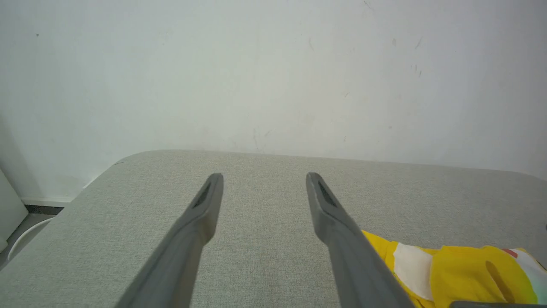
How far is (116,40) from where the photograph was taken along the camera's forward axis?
0.481 meters

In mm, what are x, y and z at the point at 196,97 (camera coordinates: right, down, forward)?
(-199, -137, 558)

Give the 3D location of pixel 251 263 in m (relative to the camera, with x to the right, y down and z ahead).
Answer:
(-0.022, 0.123, 0.223)

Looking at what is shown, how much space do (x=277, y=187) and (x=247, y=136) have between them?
0.983 ft

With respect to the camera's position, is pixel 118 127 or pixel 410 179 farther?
pixel 118 127

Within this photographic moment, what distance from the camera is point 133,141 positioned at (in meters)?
0.624

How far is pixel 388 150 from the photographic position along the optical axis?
2.130 feet

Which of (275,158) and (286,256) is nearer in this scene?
(286,256)

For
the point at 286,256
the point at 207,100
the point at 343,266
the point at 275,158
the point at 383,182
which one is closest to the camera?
the point at 343,266

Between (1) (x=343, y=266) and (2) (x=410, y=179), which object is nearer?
(1) (x=343, y=266)

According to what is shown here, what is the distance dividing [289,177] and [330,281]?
18.7 cm

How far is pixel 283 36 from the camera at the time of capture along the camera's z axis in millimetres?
483

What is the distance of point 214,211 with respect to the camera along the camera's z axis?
0.269ft

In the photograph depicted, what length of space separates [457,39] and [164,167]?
28.66 inches

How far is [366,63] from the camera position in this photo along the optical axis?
51.5 cm

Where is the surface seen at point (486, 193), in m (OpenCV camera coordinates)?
(0.386, 0.080, 0.358)

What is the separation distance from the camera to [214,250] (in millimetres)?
234

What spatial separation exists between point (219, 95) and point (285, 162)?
269 mm

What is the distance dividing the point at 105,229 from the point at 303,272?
245mm

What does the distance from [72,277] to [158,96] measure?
1.495 ft

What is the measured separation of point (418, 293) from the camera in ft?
0.639

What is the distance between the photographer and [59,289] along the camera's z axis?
19.1 cm

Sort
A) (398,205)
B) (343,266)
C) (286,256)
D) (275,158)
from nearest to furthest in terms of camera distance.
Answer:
(343,266) < (286,256) < (398,205) < (275,158)
